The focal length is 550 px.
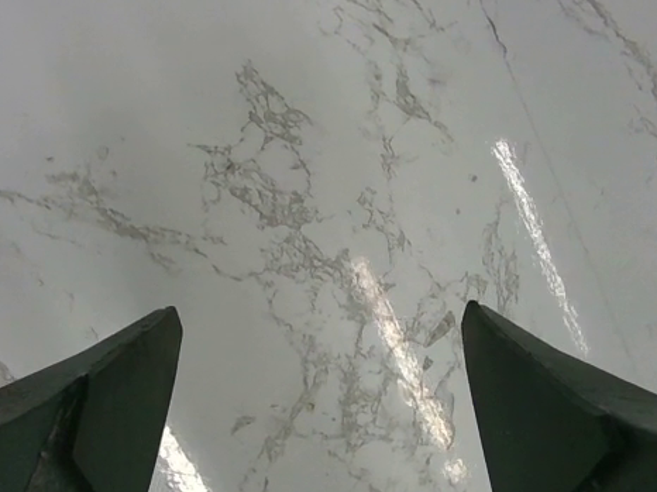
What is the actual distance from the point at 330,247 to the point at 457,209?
0.08 m

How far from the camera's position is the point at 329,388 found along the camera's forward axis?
312 mm

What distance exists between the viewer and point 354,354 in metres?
0.32

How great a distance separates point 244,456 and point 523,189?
0.23 m

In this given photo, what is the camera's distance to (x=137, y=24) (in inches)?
11.23

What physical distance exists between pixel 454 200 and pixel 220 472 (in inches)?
8.03

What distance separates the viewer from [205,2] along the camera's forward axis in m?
0.29

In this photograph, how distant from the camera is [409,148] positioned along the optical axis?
1.064 ft

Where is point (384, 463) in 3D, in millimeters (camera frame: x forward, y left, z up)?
(320, -32, -127)

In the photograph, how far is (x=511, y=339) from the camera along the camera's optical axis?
0.384 feet

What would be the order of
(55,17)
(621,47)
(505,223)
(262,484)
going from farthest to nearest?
(621,47) > (505,223) > (262,484) > (55,17)

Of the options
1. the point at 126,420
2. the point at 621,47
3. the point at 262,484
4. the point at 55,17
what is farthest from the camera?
the point at 621,47

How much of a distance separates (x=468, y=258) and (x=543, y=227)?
0.06 m

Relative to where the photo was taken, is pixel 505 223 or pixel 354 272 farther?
pixel 505 223

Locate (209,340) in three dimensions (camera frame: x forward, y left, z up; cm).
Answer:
(29.4, 6.4, -5.1)

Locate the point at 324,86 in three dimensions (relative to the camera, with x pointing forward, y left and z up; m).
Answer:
(0.311, 0.002, 0.089)

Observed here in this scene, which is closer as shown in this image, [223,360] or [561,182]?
[223,360]

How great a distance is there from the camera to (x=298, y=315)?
0.31 metres

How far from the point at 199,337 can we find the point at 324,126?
135 mm

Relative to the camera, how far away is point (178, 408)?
29.0cm

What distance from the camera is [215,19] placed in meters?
0.29

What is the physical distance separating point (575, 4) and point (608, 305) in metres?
0.20

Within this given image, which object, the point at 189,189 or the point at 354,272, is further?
the point at 354,272
